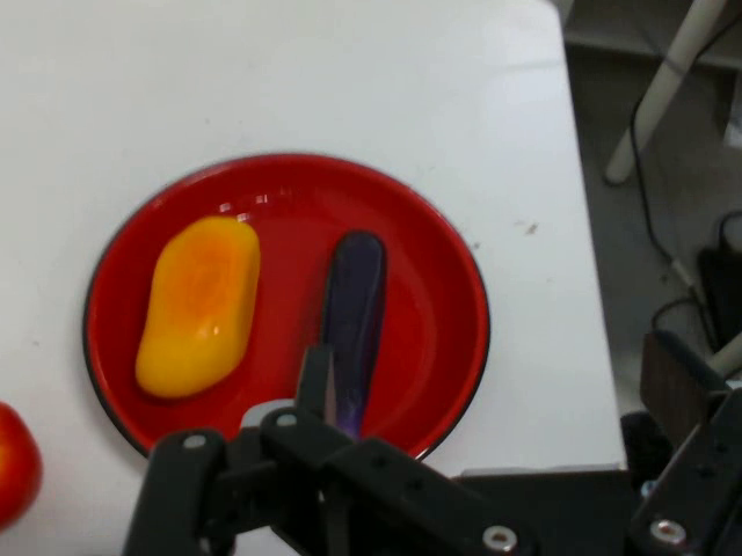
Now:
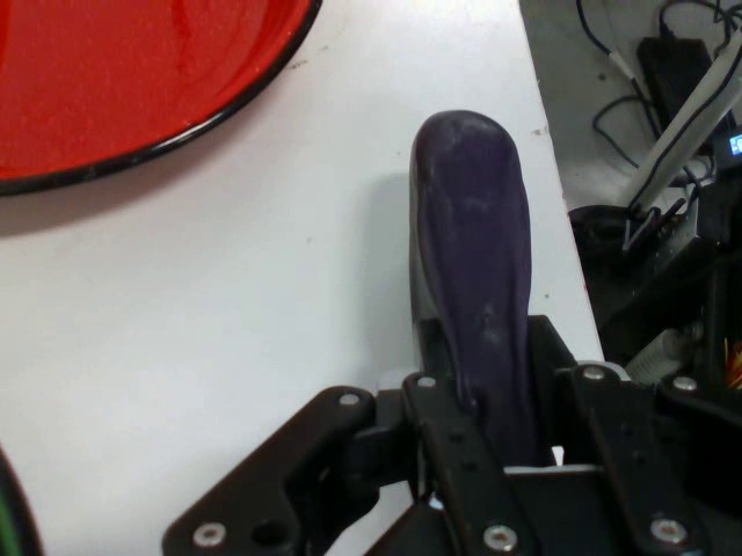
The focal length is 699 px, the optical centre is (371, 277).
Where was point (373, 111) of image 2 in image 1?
[504, 435]
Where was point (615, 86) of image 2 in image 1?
[674, 288]
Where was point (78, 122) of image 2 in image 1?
hidden
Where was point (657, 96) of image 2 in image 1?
[712, 302]
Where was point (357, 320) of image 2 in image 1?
out of view
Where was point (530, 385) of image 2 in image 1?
out of view
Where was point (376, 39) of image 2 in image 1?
[507, 378]
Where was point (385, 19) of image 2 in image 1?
[514, 361]
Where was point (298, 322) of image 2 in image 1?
out of view
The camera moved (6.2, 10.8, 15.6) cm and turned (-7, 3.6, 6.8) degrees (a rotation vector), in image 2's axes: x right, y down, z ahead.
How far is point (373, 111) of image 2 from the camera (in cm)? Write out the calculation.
In image 1: (504, 435)
Lens distortion: small
Without the rotation = (504, 435) rotated by (7, -3.6, -6.8) degrees = (469, 333)
Disparity in y = 333 - 111 = 222 px
Pixels from centre = 333 - 277 = 56 px
Depth = (focal length · move down - pixels from centre · move ahead) / disparity = (699 · 10.8 - 56 · 15.6) / 222 = (7549.2 - 873.6) / 222 = 6675.6 / 222 = 30.1 cm
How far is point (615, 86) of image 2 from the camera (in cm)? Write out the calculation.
In image 1: (674, 288)
Lens distortion: small
Without the rotation = (674, 288) rotated by (7, -3.6, -6.8) degrees = (620, 170)
Disparity in y = 170 - 86 = 84 px
Pixels from centre = 170 - 277 = -107 px
Depth = (focal length · move down - pixels from centre · move ahead) / disparity = (699 · 10.8 - (-107) · 15.6) / 84 = (7549.2 - (-1669.2)) / 84 = 9218.4 / 84 = 109.7 cm
